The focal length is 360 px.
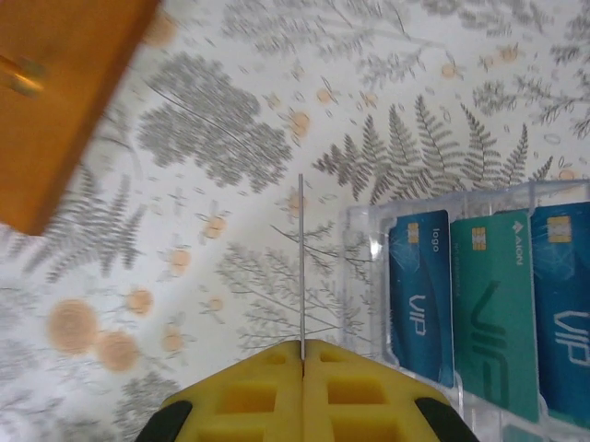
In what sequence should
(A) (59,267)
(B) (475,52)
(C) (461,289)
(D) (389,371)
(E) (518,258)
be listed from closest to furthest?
1. (D) (389,371)
2. (E) (518,258)
3. (C) (461,289)
4. (B) (475,52)
5. (A) (59,267)

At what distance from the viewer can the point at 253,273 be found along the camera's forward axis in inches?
10.06

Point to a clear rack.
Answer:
[359, 276]

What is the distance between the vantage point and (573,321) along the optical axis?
0.14 metres

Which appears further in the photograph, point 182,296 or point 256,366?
point 182,296

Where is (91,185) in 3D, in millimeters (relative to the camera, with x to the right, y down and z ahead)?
(-160, -27, 277)

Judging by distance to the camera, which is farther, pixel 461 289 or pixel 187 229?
pixel 187 229

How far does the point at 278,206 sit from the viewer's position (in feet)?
0.85

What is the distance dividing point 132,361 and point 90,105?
0.630ft

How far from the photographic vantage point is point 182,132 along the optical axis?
27.2 cm

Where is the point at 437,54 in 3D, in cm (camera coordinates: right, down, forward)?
(9.9, -11.8, 25.4)

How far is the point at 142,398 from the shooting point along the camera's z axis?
25.7 cm

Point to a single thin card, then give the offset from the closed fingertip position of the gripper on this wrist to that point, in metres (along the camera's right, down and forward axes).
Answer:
(300, 259), offset (0.001, -0.009, 0.155)

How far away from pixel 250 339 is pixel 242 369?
0.612ft

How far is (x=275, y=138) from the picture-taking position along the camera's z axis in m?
0.26

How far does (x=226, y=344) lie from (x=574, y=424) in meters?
0.20

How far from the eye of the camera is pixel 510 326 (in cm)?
15.3

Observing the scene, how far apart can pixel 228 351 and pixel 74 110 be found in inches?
8.31

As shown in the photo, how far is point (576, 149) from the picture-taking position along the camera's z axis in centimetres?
23.7
